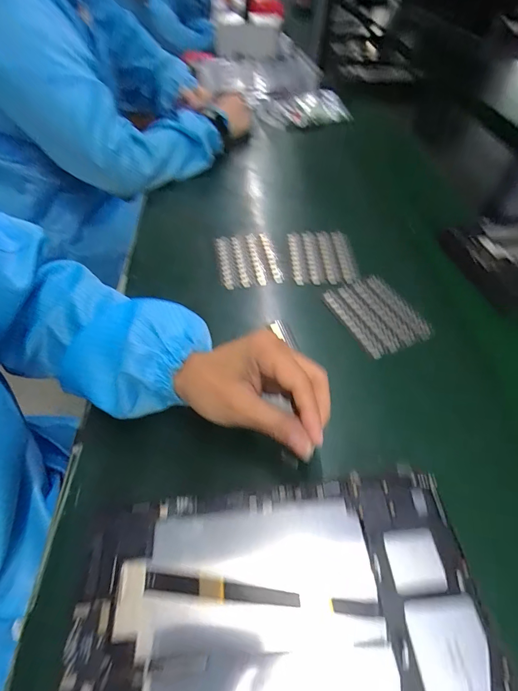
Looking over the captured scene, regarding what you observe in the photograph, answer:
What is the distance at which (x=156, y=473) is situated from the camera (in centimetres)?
31.4

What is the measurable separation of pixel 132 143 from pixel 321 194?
45.0 cm

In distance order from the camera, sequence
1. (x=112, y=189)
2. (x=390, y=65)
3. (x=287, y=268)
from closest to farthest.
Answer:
1. (x=287, y=268)
2. (x=112, y=189)
3. (x=390, y=65)

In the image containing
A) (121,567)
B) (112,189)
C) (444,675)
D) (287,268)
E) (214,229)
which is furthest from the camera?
(112,189)

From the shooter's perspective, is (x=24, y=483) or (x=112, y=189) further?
(x=112, y=189)

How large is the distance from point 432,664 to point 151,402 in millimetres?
243

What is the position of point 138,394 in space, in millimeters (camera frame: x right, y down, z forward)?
(-95, 39, 279)

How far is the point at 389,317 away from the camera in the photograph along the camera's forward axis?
39.7cm

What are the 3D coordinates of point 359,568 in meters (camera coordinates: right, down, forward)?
(0.063, 0.141, 0.223)

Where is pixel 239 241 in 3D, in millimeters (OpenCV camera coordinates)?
(-27, -141, 489)

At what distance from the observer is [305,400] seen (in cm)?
23.5

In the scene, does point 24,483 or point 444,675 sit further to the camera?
point 24,483

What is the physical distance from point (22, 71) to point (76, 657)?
2.293ft

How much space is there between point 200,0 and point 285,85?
0.72 m

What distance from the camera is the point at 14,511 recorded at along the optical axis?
0.31 meters

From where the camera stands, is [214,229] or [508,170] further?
[508,170]

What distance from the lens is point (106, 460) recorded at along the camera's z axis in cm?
31.1

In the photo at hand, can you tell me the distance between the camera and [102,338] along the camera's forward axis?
0.970 ft

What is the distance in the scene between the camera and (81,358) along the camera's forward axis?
29.7cm

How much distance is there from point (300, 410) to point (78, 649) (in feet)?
0.61

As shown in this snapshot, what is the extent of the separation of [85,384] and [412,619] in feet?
0.91

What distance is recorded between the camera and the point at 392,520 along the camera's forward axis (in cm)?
24.0

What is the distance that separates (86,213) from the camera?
2.441 ft
